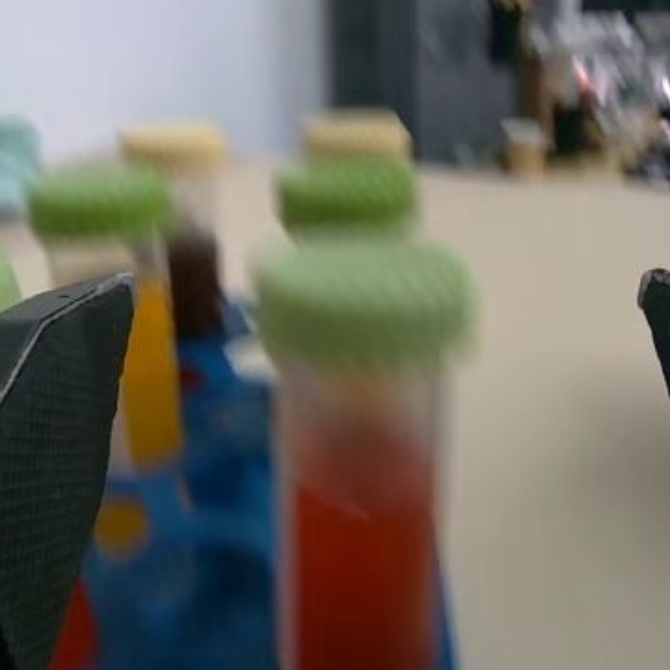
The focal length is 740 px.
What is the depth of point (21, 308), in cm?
8.2
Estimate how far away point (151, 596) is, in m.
0.152
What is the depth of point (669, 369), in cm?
9.4
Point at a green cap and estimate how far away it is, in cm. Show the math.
Pixel: (343, 306)
Opposite edges: (259, 304), (473, 304)
Size in the image = 473 - 259 = 214 px
Real size ~ 3.3 cm
Depth = focal length * real size / size in the image = 740 * 3.3 / 214 = 11.4 cm
